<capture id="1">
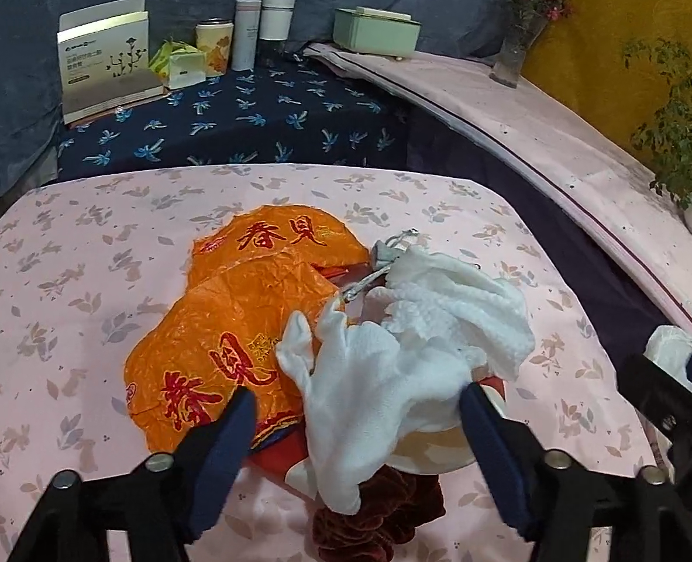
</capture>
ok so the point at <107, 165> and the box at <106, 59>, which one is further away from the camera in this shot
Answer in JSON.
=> {"value": "box at <106, 59>"}
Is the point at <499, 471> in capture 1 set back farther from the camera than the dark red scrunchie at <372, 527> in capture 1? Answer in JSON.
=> {"value": false}
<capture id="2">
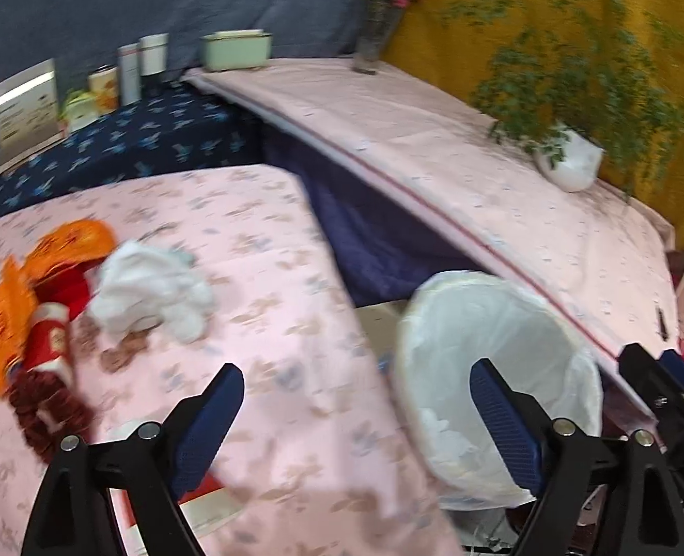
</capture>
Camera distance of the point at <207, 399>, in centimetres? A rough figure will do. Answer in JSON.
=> {"value_cm": 9}
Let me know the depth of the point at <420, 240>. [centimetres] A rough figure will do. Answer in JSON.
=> {"value_cm": 64}
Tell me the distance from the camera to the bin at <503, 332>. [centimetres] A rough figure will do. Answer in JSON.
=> {"value_cm": 38}
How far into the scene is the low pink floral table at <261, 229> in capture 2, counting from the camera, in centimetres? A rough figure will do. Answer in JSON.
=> {"value_cm": 36}
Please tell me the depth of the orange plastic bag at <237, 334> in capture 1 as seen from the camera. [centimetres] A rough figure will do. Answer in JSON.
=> {"value_cm": 18}
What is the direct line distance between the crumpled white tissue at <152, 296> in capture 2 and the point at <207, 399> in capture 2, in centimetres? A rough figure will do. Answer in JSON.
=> {"value_cm": 17}
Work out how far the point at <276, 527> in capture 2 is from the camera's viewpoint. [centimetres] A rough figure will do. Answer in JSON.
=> {"value_cm": 17}
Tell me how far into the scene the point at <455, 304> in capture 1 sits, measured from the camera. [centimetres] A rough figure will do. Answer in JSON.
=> {"value_cm": 17}
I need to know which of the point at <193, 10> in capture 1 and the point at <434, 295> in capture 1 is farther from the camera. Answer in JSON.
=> {"value": "point at <193, 10> in capture 1"}
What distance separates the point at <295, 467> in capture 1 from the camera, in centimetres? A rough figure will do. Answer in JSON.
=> {"value_cm": 16}
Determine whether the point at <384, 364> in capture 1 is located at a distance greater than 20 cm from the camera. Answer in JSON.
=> {"value": false}
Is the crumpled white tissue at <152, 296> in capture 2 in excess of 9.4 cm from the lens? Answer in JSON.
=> {"value": true}
